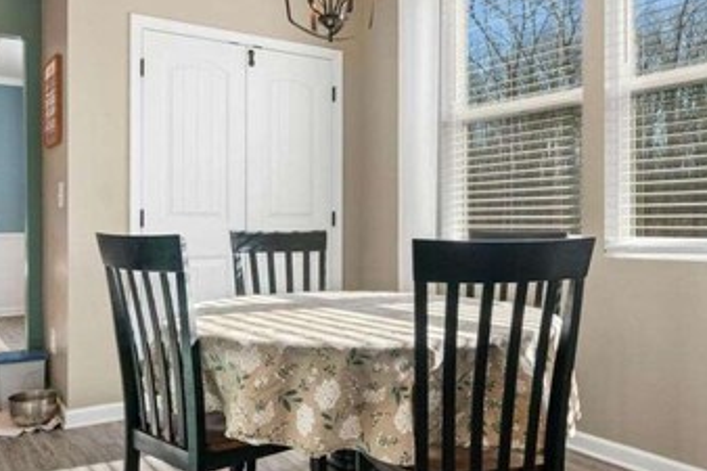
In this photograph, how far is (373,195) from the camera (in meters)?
4.50

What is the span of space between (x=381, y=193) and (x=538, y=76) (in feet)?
4.36

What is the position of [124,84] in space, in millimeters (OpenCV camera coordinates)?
(-1193, -789, 3850)

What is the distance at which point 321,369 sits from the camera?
1.67 metres

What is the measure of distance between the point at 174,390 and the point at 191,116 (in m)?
2.46

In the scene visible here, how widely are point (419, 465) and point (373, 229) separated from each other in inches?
119

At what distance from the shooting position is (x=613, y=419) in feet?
9.82

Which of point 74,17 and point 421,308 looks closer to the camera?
point 421,308

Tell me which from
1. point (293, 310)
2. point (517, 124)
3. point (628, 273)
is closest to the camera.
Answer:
point (293, 310)

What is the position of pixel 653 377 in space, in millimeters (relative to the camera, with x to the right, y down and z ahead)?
(1189, 562, 2824)

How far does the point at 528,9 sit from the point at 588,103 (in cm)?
69

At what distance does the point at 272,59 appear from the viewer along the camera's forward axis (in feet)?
14.2

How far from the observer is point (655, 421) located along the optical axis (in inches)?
111

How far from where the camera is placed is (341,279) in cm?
460

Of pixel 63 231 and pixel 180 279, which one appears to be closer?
pixel 180 279

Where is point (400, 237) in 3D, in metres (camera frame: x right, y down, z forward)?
(0.26, 0.01, 3.94)

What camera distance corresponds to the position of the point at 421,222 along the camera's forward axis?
151 inches

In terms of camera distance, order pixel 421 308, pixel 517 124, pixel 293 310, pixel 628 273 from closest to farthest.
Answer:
pixel 421 308 → pixel 293 310 → pixel 628 273 → pixel 517 124

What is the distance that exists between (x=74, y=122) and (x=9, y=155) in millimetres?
4417

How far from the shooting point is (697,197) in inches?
106

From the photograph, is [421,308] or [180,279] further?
[180,279]

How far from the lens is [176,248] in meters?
1.73

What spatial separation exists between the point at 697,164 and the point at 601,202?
440mm
